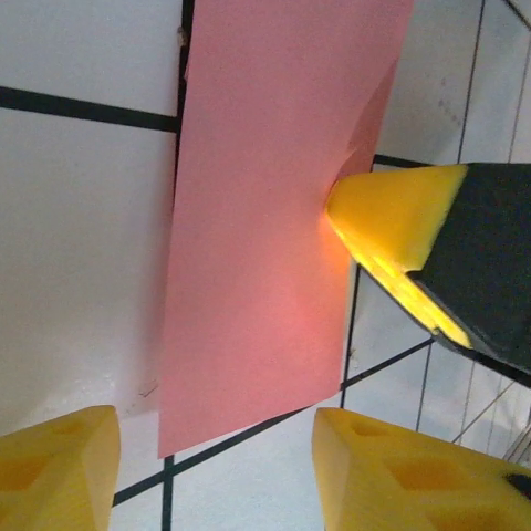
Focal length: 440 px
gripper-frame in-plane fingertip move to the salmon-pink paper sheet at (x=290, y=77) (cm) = right 2.4, then up 6.5
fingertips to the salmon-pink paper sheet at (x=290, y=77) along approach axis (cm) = 7.9
